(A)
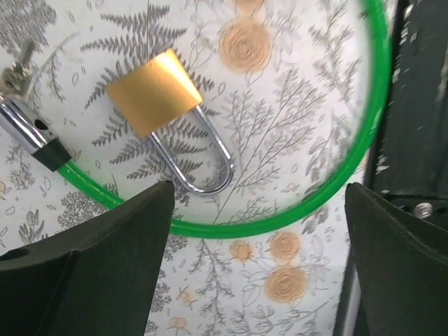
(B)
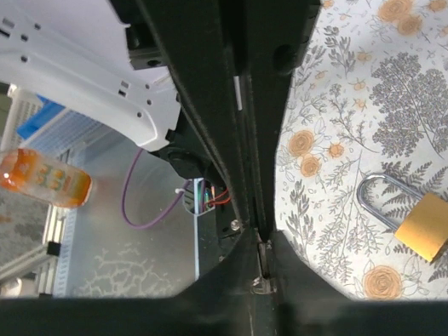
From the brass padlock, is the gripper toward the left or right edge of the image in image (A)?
Right
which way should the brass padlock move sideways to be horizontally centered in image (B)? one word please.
Left
